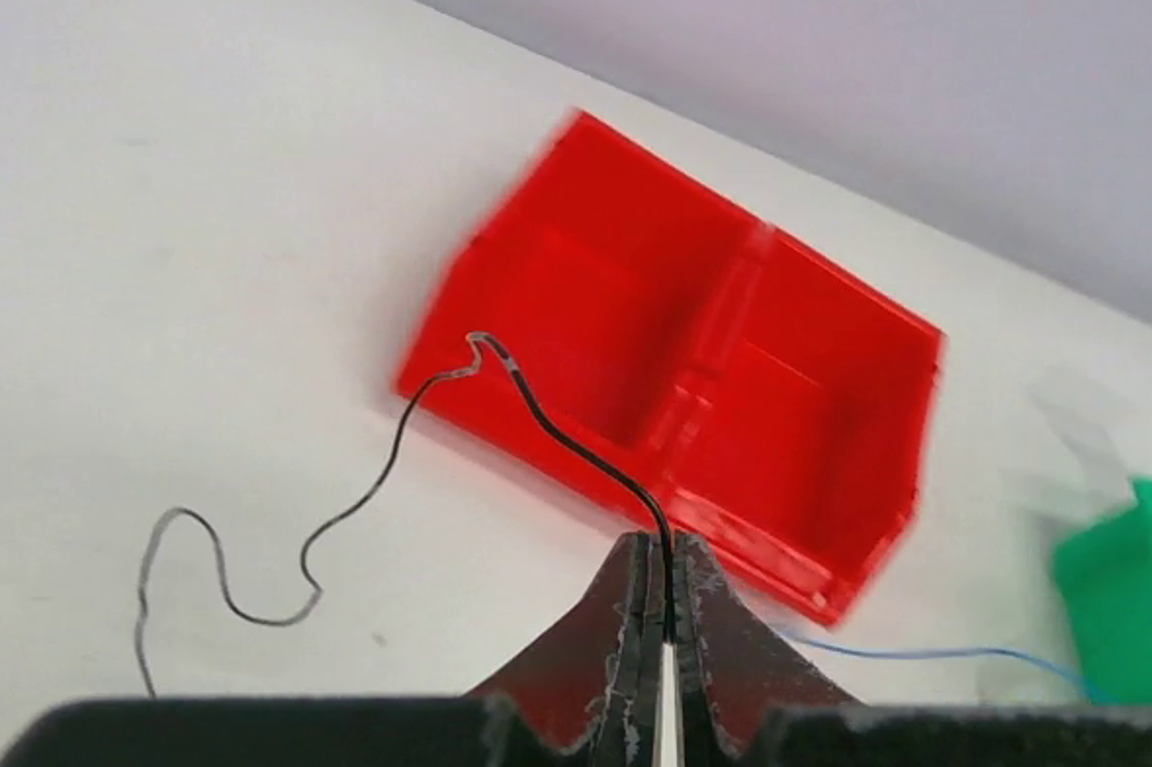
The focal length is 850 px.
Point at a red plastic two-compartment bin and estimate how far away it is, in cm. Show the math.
Pixel: (722, 362)
Edge pixels: (472, 241), (916, 485)
Apparent span = √((916 - 472)² + (485 - 241)²) = 507 px
Physical span ≈ 23.5 cm
Depth = focal length · physical span / apparent span = 850 · 23.5 / 507 = 39.4 cm
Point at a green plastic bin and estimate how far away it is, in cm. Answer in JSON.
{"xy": [1143, 591], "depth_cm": 46.8}
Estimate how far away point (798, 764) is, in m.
0.03
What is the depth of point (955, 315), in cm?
63.1
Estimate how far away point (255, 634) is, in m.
0.33
